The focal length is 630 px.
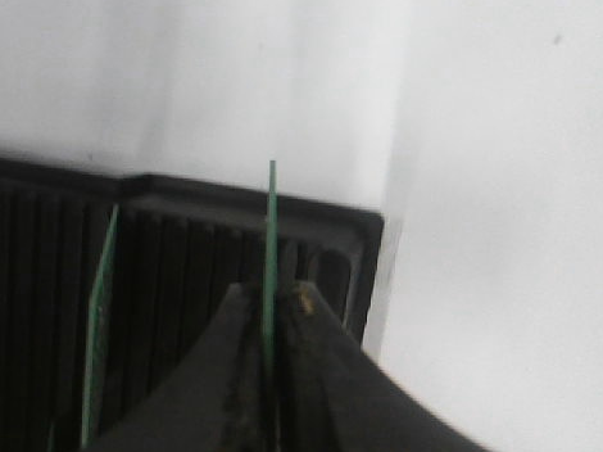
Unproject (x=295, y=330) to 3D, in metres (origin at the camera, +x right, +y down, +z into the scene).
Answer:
(-0.001, 0.017, 0.103)

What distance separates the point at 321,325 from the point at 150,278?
0.122 m

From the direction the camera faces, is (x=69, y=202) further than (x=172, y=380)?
Yes

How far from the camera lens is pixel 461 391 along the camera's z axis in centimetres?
23.5

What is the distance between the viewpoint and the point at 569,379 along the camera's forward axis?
8.96 inches

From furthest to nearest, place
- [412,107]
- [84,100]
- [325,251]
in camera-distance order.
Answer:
[84,100]
[412,107]
[325,251]

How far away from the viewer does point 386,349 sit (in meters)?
0.238

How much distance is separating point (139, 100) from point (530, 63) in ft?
0.469

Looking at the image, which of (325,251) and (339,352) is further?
(325,251)

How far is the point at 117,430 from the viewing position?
7.1 centimetres

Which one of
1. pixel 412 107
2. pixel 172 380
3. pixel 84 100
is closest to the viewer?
pixel 172 380

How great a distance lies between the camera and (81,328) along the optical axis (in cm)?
22.3

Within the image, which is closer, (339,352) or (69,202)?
(339,352)

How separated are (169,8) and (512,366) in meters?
0.181

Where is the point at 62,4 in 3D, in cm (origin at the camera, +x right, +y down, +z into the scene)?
(-9.5, -8.7, 24.0)

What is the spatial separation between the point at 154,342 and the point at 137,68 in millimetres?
104

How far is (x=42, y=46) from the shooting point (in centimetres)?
24.4

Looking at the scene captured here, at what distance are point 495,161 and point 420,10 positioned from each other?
58 mm

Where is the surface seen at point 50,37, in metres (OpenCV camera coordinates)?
(-0.100, -0.075, 0.243)

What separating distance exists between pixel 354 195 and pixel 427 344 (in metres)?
0.060

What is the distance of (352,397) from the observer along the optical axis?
8.0cm

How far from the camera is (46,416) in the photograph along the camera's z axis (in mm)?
232

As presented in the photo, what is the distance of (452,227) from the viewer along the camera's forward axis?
22.7 cm
